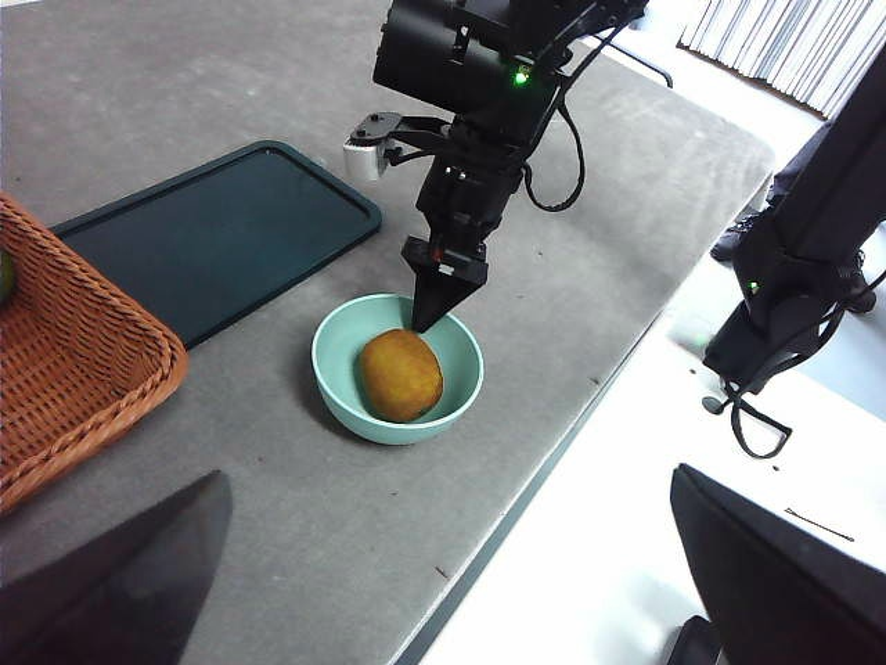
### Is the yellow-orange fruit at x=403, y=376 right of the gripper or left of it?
Left.

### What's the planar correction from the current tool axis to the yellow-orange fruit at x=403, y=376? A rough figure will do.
Left by 0.04 metres and down by 0.11 metres.

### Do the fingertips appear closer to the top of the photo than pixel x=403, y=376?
No.

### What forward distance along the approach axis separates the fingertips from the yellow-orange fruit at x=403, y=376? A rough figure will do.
0.30 metres.

